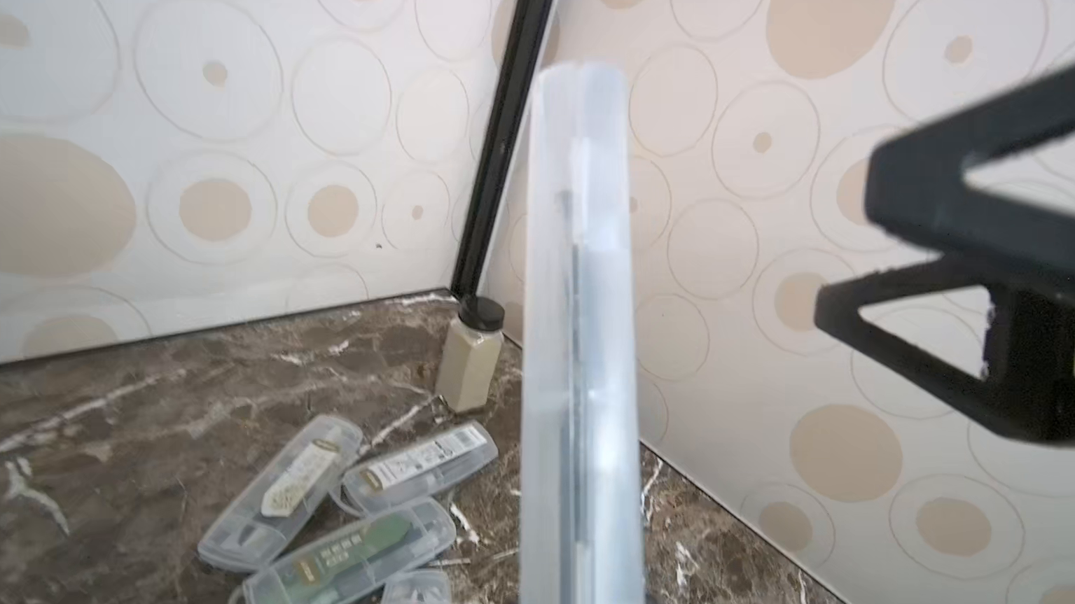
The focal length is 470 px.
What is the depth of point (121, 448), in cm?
32.6
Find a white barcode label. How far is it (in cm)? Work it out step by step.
Pixel: (412, 462)
Edge pixels: (369, 480), (480, 434)
Size in the image = sqrt((480 - 369)^2 + (480 - 434)^2) = 120 px
Physical size: about 10.1 cm
Distance from the camera = focal length * physical size / size in the image = 470 * 10.1 / 120 = 39.6 cm
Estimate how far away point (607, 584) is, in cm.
6.7
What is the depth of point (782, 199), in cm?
47.8
